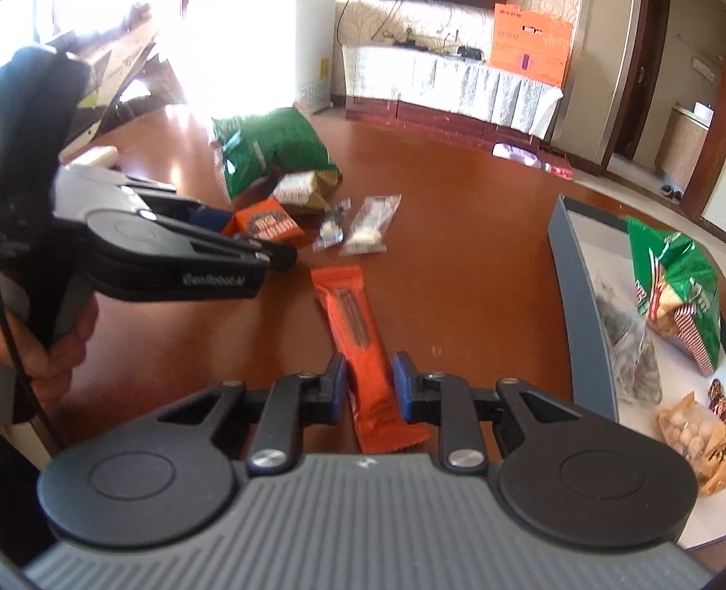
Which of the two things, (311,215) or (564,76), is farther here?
(564,76)

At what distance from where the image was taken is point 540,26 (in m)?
1.16

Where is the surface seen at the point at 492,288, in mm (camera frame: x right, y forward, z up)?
(94, 248, -5)

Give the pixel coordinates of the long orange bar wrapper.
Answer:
(359,331)

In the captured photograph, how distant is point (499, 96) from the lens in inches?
59.95

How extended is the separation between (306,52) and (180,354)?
2108 mm

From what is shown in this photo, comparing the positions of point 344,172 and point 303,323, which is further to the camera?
point 344,172

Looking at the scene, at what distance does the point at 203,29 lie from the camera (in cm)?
155.5

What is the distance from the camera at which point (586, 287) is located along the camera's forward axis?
19.7 cm

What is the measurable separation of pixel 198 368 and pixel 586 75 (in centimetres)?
237.1

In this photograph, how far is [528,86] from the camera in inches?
55.49

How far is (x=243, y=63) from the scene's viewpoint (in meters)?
1.69

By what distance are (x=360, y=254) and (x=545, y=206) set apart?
252mm

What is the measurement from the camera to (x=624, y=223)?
284 millimetres

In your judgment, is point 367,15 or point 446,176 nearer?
point 446,176

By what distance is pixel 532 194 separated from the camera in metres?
0.38

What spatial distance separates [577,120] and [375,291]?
7.384 ft

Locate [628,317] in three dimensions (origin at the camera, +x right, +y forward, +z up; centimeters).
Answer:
(17.6, 17.9, -2.4)
